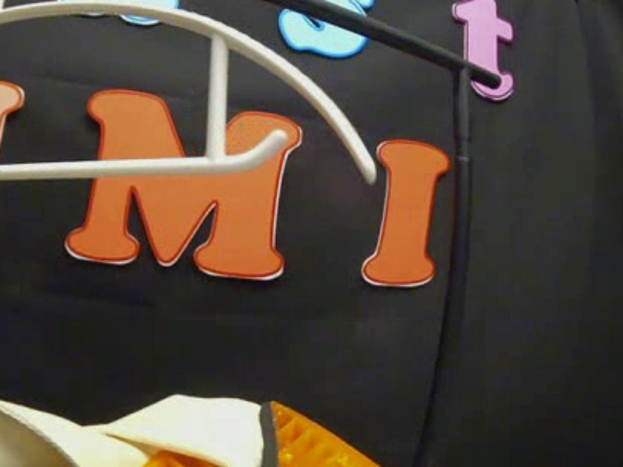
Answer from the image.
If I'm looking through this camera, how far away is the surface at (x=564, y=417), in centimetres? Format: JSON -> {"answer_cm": 107}
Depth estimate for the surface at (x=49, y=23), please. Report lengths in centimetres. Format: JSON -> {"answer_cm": 71}
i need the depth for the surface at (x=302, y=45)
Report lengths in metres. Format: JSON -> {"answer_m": 0.86}
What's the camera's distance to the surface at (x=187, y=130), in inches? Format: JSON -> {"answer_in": 32}
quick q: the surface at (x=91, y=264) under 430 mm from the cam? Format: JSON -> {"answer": false}
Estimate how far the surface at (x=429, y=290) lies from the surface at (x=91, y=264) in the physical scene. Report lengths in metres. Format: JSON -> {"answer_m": 0.65}
